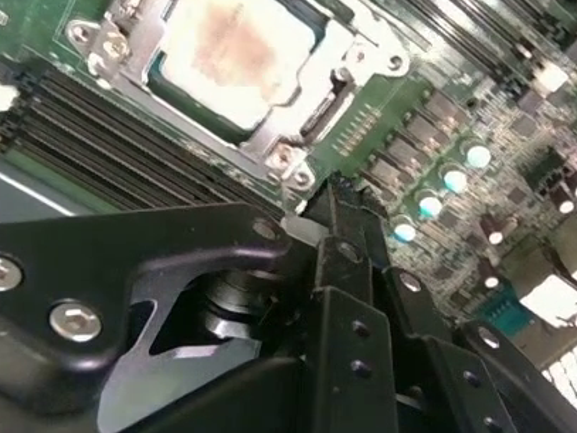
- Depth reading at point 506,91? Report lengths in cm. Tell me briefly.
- It's about 19.0 cm away.
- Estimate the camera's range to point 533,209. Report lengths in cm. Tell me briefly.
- It's roughly 22.2 cm from the lens.
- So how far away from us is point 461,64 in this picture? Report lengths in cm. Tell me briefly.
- Depth: 19.6 cm.
